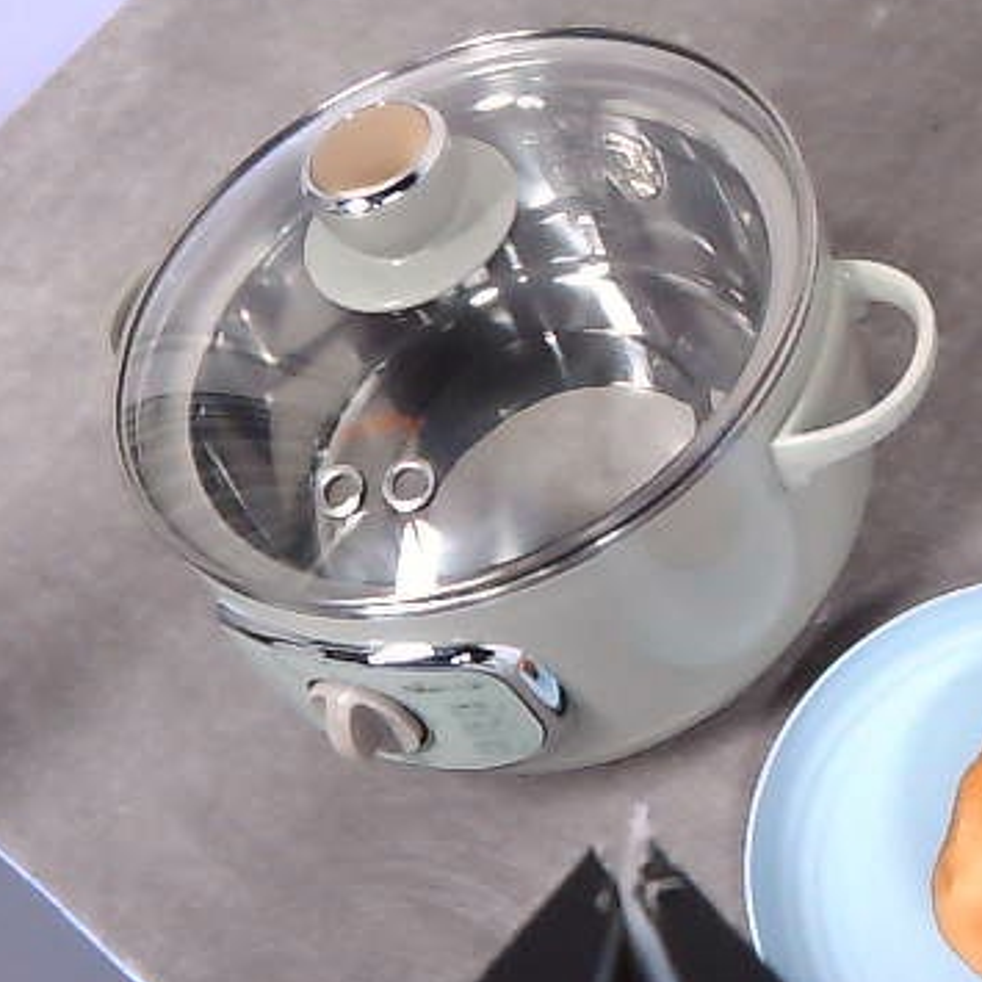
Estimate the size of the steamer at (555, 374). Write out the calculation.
Physical span ≈ 23.2 cm
Edge pixels: (235, 639), (806, 167)
Apparent span = √((806 - 235)² + (639 - 167)²) = 741 px
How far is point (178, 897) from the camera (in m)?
0.488
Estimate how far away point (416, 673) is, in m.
0.369
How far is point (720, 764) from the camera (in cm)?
45.1
